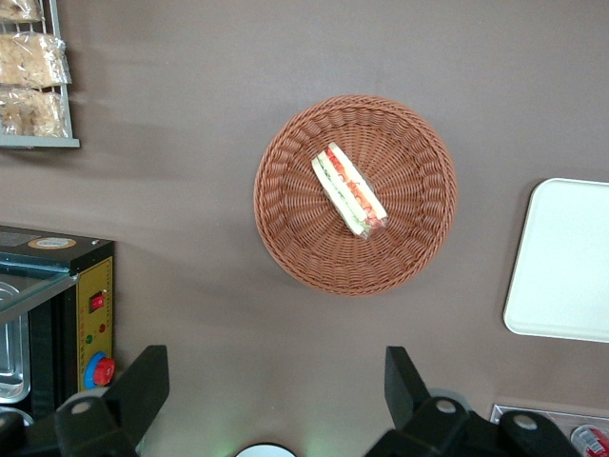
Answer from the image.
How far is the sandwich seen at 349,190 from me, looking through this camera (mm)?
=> 493
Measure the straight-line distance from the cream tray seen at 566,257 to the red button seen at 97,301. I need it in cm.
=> 76.1
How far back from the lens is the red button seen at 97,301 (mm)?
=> 582
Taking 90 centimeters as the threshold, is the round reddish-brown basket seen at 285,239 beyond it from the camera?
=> No.
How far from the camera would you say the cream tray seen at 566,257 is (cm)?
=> 60.1
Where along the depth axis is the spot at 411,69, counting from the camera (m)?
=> 0.544
